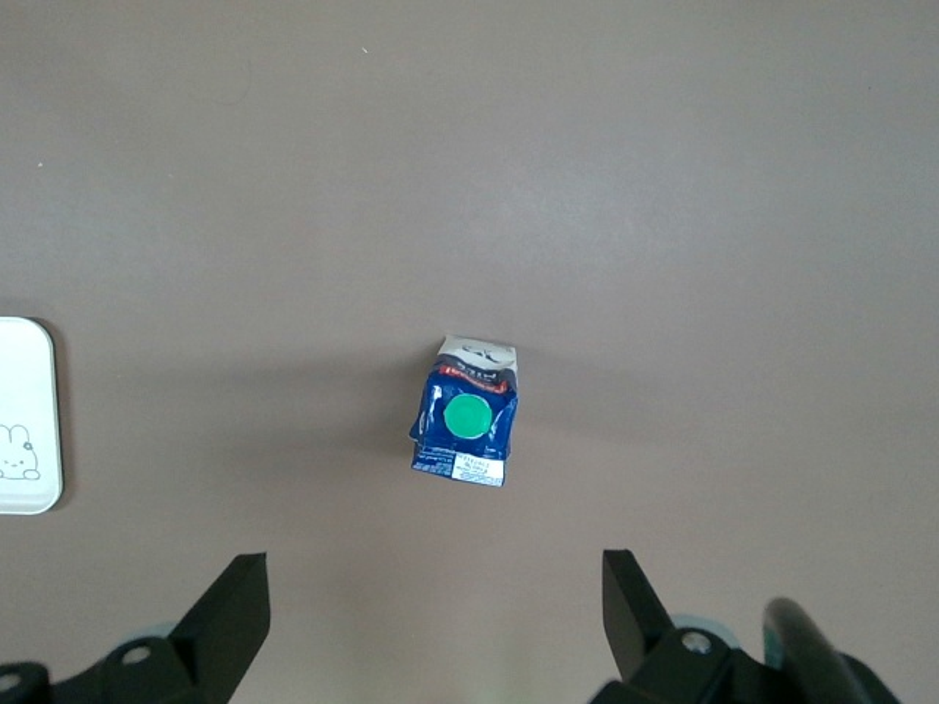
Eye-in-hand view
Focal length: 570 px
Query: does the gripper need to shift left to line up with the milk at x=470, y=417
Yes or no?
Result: no
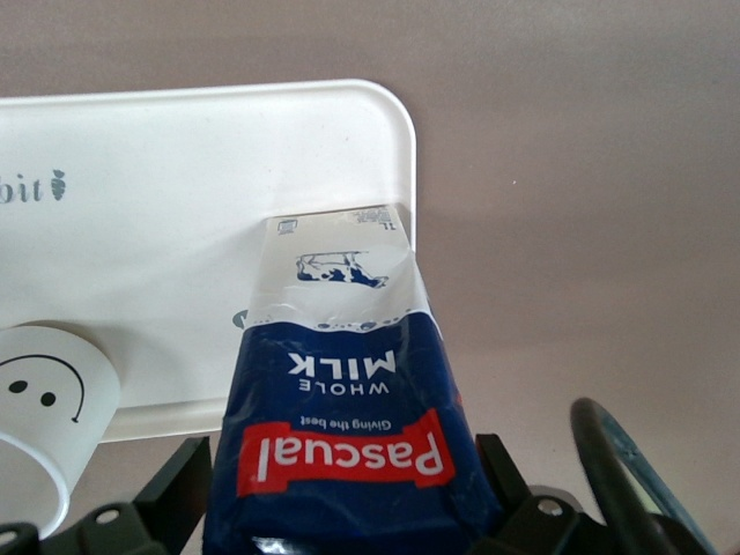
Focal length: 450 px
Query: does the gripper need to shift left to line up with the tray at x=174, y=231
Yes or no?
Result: yes
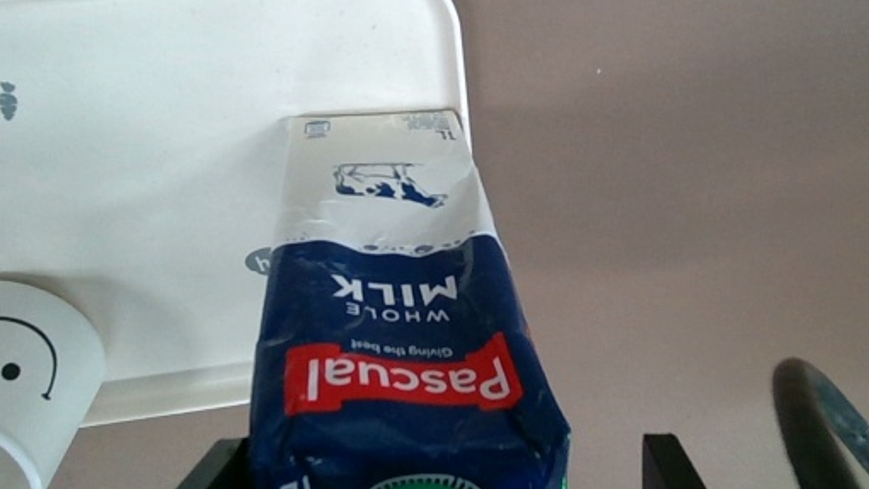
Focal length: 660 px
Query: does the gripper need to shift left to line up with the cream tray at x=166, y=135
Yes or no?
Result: yes
